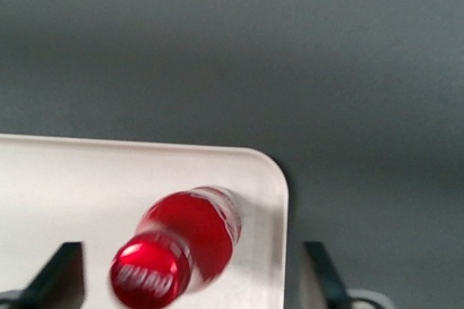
1. Teleop here, how wide is the cap so I can set the jaws? Report lengths in cm.
3.4 cm
2. How far off is the bottle from whoever took this picture? Report lengths in cm.
19.5 cm
3. Give me the range from the camera to the cap. Report lengths in cm.
17.6 cm
4. Next, the distance between the cap @ x=149, y=273 and the bottle @ x=182, y=242. Report lengths in cm.
2.4 cm
